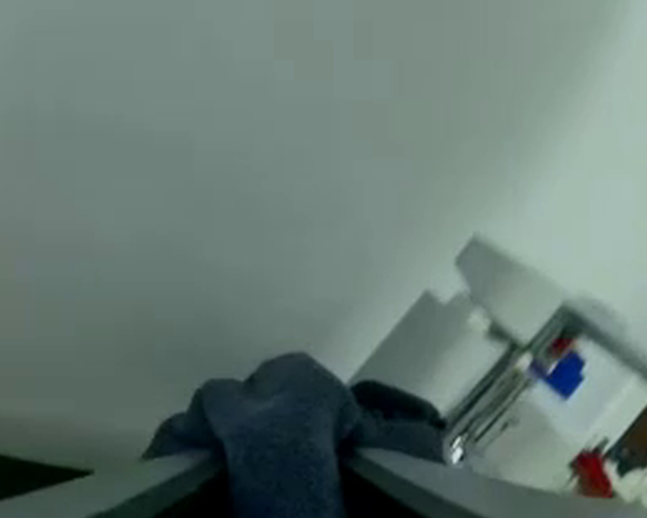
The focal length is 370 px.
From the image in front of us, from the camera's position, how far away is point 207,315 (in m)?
0.161

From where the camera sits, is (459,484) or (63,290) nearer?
(459,484)

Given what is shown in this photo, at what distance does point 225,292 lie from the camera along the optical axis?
160 millimetres

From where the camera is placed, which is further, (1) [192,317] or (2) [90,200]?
(1) [192,317]

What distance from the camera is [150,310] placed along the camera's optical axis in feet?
0.474

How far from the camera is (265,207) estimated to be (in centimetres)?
14.8

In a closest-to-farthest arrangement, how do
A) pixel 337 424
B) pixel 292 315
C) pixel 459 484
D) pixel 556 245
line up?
pixel 459 484 < pixel 337 424 < pixel 292 315 < pixel 556 245

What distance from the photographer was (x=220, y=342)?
0.174m

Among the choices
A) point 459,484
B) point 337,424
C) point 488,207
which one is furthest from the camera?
point 488,207

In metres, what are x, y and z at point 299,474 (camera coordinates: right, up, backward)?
(-0.005, -0.051, -0.081)

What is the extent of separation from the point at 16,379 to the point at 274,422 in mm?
124

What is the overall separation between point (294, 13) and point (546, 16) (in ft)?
0.505

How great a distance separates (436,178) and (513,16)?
92 millimetres

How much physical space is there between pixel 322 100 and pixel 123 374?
147 millimetres

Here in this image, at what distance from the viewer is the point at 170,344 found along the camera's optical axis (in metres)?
0.159

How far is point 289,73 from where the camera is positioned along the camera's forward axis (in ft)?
0.404

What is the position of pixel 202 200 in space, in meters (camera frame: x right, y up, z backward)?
(-0.044, 0.022, -0.132)

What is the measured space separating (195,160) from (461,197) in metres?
0.152

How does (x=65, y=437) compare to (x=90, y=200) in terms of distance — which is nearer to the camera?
(x=90, y=200)

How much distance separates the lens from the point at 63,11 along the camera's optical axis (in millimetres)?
78

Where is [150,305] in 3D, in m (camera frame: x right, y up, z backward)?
(-0.071, -0.019, -0.143)

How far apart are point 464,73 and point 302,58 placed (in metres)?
0.087

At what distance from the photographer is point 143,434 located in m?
0.178
